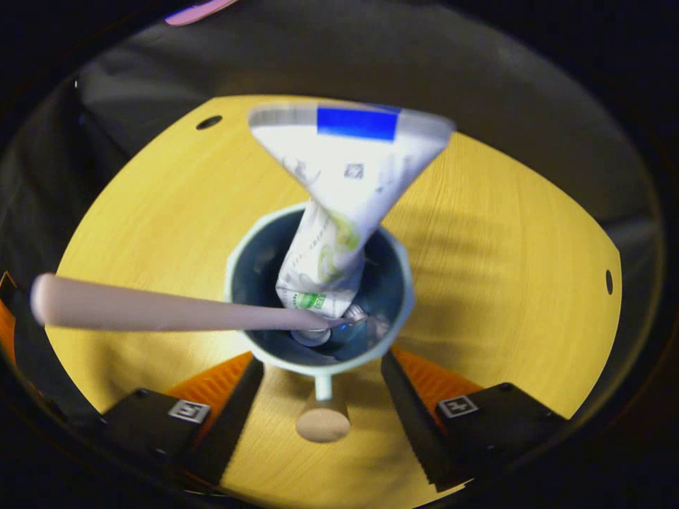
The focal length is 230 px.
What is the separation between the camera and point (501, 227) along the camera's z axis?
298 mm

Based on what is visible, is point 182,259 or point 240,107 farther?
point 240,107

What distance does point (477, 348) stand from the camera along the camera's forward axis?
8.76 inches

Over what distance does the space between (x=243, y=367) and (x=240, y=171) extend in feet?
1.17

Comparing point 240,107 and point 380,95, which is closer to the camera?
point 380,95

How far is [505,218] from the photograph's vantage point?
1.008 ft

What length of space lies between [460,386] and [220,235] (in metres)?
0.33

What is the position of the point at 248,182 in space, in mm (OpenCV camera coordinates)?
(-146, -136, 333)

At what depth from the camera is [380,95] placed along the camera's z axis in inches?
12.42

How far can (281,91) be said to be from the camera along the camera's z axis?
354 millimetres

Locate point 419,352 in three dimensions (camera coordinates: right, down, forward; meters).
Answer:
(0.092, 0.125, 0.225)

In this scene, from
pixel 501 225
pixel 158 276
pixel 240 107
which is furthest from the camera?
pixel 240 107

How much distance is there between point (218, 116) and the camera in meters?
0.44

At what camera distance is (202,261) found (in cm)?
27.1

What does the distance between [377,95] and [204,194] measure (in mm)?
372

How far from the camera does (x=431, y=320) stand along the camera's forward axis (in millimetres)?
241

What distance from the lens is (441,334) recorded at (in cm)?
23.3

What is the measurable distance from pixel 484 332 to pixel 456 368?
2.50 inches

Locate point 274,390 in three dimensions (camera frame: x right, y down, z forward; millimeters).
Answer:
(-70, 174, 205)

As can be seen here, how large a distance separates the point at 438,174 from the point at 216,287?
1.288ft

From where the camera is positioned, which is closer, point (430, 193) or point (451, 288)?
point (451, 288)

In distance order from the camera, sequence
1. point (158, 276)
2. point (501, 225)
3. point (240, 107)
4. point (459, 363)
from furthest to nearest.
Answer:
point (240, 107) → point (501, 225) → point (158, 276) → point (459, 363)

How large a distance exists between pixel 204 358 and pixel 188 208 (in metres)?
0.27
